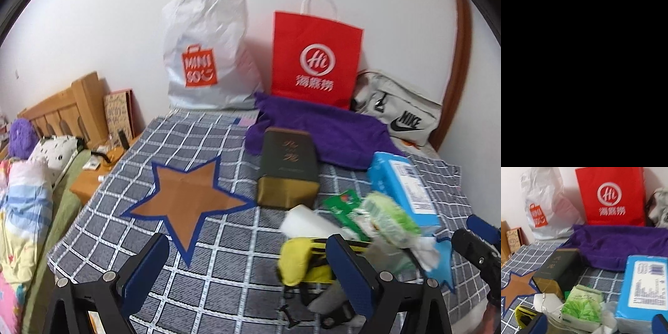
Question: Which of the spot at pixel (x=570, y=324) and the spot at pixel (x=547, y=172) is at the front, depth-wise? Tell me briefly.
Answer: The spot at pixel (x=570, y=324) sits closer.

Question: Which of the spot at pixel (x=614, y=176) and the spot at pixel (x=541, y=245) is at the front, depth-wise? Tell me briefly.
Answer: The spot at pixel (x=614, y=176) sits closer.

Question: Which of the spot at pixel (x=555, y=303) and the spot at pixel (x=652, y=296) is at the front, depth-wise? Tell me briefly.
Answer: The spot at pixel (x=652, y=296) sits closer.

